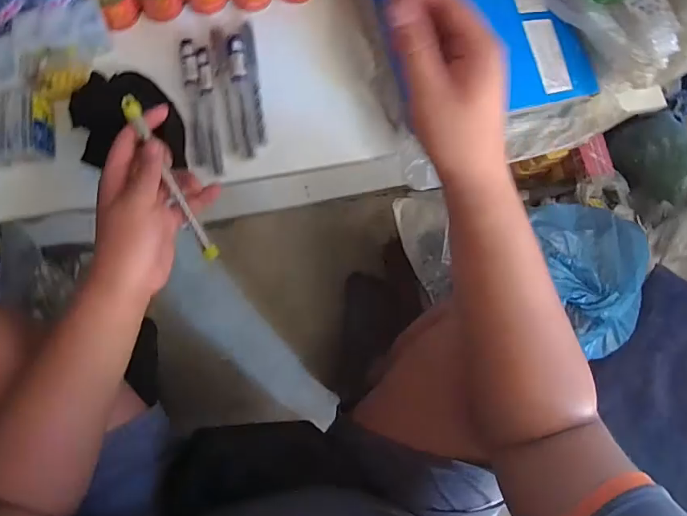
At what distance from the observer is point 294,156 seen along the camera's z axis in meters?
0.55

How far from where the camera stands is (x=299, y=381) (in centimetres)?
86.8

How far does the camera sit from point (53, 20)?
422 millimetres

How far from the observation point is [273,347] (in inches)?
34.23

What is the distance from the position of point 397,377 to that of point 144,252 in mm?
268

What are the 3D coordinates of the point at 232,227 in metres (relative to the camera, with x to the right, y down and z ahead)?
(-0.205, -0.054, 0.899)

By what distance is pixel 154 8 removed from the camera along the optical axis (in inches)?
19.95

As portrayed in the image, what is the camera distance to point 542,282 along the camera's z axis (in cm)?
34.3

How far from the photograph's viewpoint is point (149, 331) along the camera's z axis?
2.716ft

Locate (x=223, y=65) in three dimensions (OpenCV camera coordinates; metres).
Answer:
(-0.139, -0.221, 0.531)

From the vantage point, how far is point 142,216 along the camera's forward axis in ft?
1.20

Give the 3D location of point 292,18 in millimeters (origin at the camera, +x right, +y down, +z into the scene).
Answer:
(-62, -296, 563)

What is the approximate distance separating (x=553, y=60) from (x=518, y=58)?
0.06 meters

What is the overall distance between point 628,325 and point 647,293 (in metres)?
0.10

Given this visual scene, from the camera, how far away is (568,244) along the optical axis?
676 millimetres
